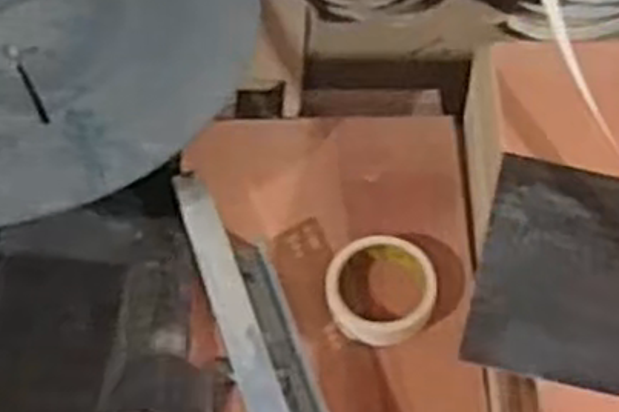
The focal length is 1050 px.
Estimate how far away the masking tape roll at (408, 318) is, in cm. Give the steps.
Edges: (323, 290), (439, 290)
Actual size: about 10.3 cm
Apparent size = 439 - 323 = 116 px
Distance = focal length * actual size / apparent size = 1050 * 10.3 / 116 = 93.2 cm
